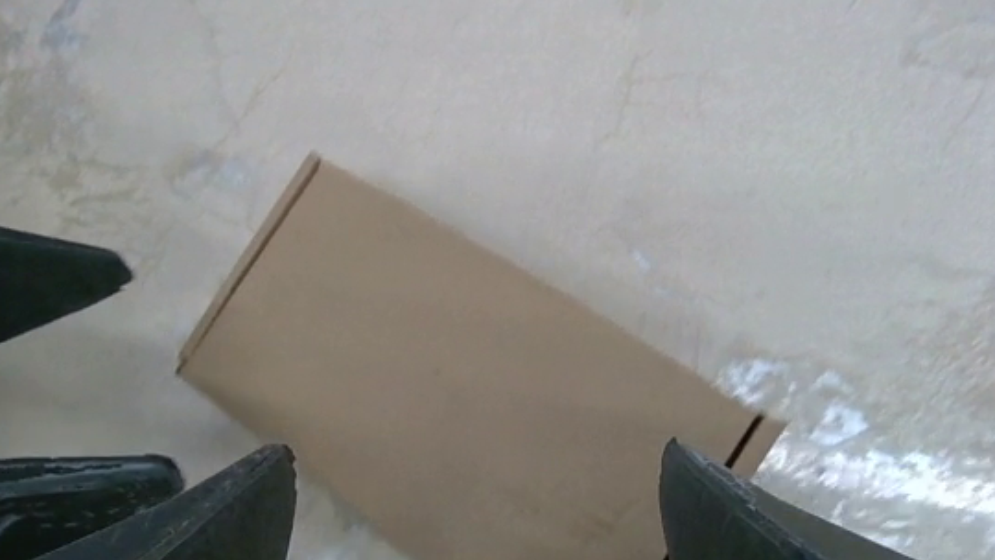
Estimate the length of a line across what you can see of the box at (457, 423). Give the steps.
Real span: about 9.2 cm
Opposite edges: (383, 535), (550, 285)
Span in the image = sqrt((550 - 383)^2 + (535 - 285)^2) = 301 px
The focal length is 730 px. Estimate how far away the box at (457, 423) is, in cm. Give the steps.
Distance from the camera = focal length * real span / span in the image = 730 * 9.2 / 301 = 22.3 cm
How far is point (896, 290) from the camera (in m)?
0.24
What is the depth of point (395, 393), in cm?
23.0
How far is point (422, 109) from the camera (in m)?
0.31
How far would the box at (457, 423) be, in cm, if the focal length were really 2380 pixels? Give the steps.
Distance from the camera = focal length * real span / span in the image = 2380 * 9.2 / 301 = 72.7 cm
